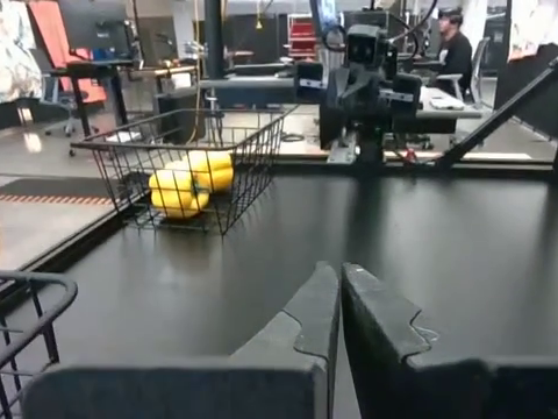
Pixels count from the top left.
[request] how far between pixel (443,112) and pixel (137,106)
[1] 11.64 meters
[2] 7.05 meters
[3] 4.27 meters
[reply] [3]
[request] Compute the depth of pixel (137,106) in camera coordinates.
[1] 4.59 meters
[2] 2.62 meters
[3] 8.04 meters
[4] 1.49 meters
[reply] [1]
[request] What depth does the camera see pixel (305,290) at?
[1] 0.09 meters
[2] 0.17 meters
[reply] [1]
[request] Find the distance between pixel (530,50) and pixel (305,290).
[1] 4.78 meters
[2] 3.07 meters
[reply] [1]
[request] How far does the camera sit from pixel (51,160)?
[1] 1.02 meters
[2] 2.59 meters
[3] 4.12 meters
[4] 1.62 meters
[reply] [3]
